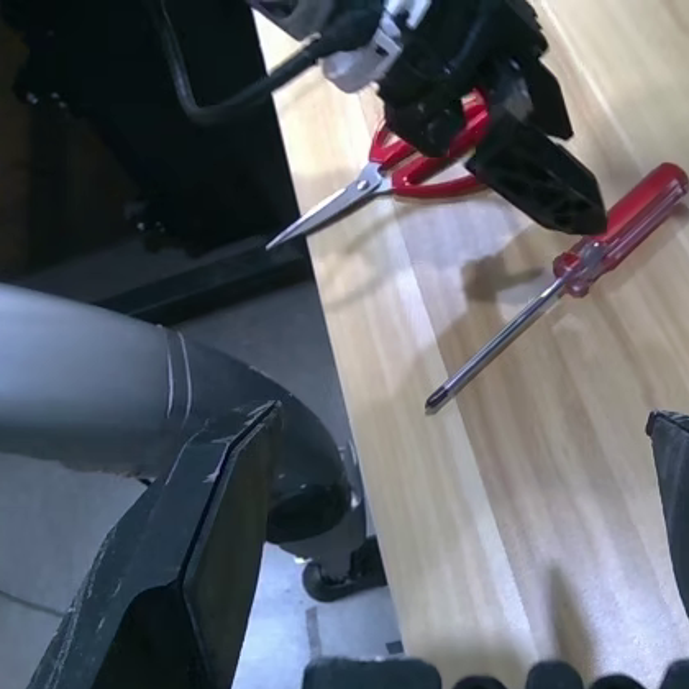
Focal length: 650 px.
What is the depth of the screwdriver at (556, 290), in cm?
33.7
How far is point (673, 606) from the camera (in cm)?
26.1
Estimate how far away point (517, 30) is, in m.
0.254
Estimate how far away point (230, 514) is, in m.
0.093
